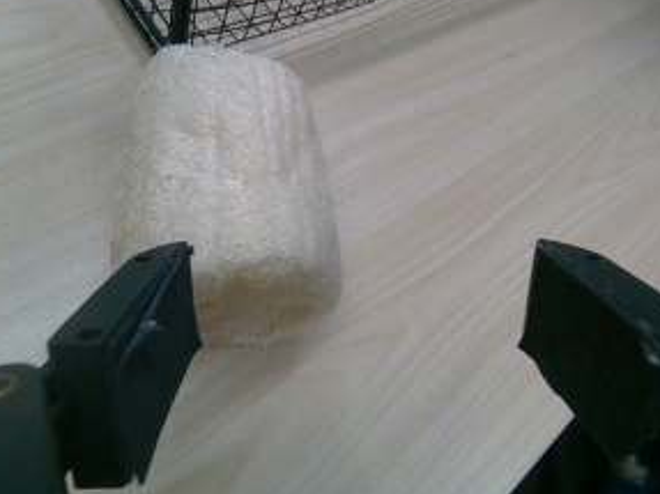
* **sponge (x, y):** column 226, row 182
